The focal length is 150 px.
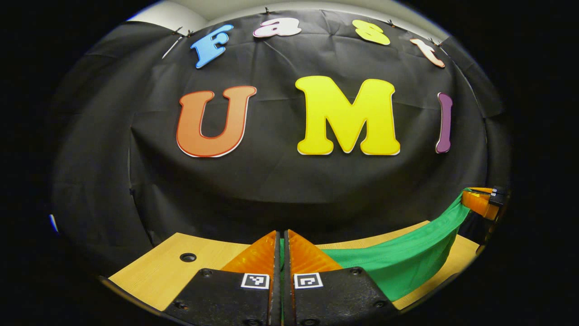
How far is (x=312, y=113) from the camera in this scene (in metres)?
0.388

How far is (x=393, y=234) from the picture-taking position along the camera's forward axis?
15.22 inches

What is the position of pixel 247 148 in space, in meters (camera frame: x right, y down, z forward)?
(-0.119, -0.055, 0.401)

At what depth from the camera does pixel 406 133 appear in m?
0.352

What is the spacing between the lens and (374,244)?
1.175 feet

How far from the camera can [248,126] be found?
39.9 cm

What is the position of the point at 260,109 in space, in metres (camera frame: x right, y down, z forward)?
(-0.085, -0.189, 0.399)

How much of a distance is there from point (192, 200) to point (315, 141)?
470 millimetres

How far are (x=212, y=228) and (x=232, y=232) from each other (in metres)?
0.081

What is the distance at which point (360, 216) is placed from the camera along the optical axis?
0.407 metres

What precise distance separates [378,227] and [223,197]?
1.804 feet

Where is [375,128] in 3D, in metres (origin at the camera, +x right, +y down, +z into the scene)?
(0.261, -0.126, 0.369)

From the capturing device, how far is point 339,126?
0.384 m

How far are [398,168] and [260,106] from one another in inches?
19.22

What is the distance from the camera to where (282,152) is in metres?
0.401

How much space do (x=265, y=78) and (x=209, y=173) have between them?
39.4 centimetres

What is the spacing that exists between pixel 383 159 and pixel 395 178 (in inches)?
3.35

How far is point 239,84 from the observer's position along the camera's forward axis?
40.1cm
